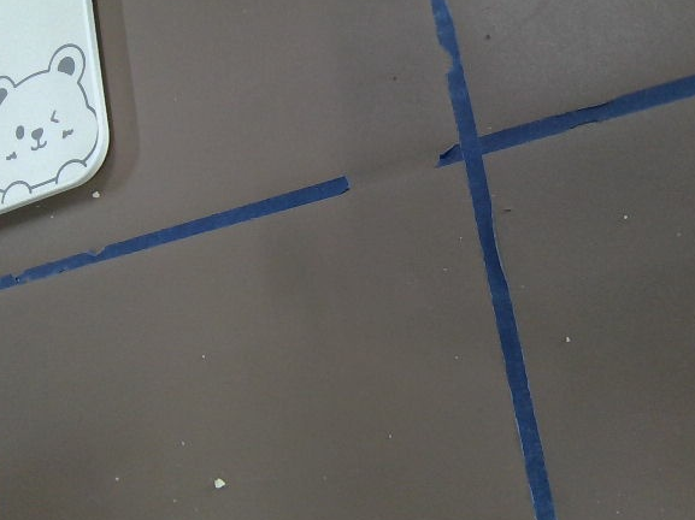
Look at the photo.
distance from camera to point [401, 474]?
30.4 centimetres or so.
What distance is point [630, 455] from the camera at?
26.3 centimetres.
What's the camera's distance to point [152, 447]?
That's 36.7 centimetres.
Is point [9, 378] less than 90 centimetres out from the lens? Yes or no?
yes
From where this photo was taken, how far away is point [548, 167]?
Approximately 28.6 centimetres.
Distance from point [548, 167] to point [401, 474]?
That's roughly 18.2 centimetres.
